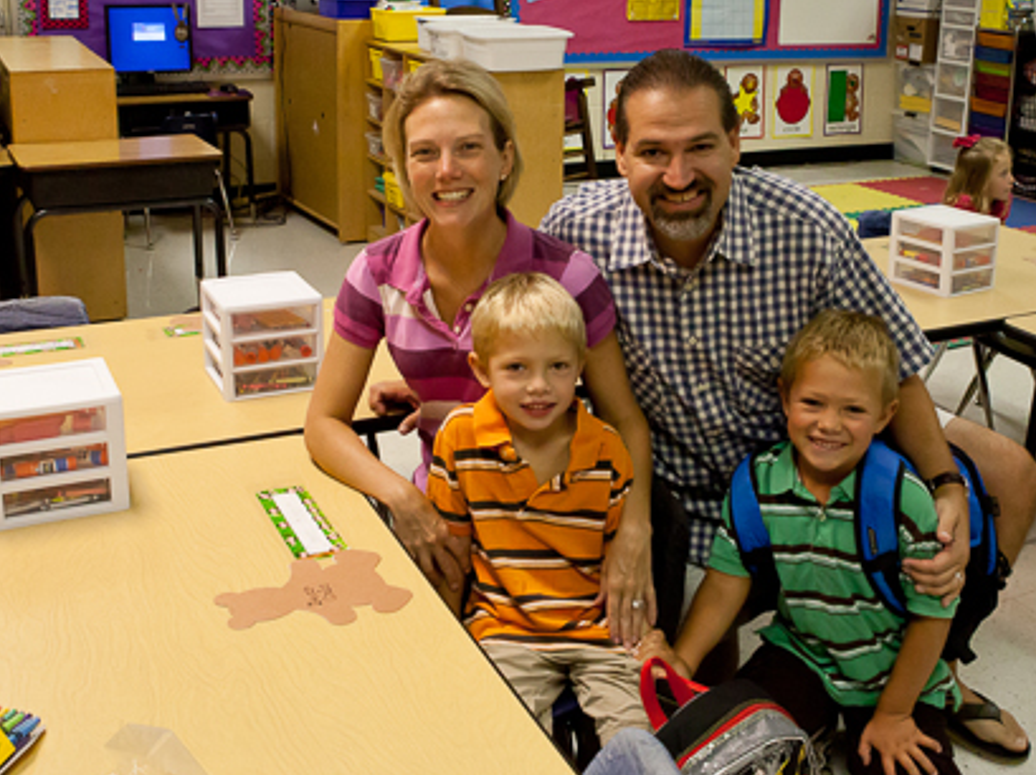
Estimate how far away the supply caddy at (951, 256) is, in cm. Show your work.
Opposite edges: (889, 250), (996, 250)
True span ≈ 29.4 cm
Span in pixels = 996 - 889 = 107 px
Focal length ≈ 1280 px
Depth = focal length · true span / span in pixels = 1280 · 29.4 / 107 = 351.7 cm
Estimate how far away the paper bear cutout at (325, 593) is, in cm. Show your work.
Opposite edges: (231, 628), (411, 591)
True span ≈ 25.3 cm
Span in pixels = √((411 - 231)² + (628 - 591)²) = 184 px
Depth = focal length · true span / span in pixels = 1280 · 25.3 / 184 = 176.0 cm
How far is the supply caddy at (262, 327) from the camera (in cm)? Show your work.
Opposite edges: (259, 273), (259, 396)
True span ≈ 24.3 cm
Span in pixels = 396 - 273 = 123 px
Depth = focal length · true span / span in pixels = 1280 · 24.3 / 123 = 252.9 cm
